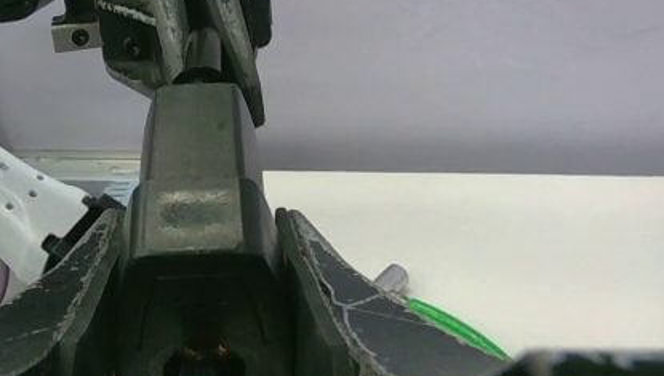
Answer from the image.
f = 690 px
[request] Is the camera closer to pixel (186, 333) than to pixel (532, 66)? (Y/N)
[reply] Y.
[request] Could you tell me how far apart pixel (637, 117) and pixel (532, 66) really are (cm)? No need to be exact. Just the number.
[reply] 12
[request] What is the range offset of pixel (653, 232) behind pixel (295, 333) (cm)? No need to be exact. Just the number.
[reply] 56
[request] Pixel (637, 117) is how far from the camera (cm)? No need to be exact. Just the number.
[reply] 75
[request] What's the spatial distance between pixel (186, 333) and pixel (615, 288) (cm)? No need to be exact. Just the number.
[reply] 58
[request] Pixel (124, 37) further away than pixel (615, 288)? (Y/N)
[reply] N.
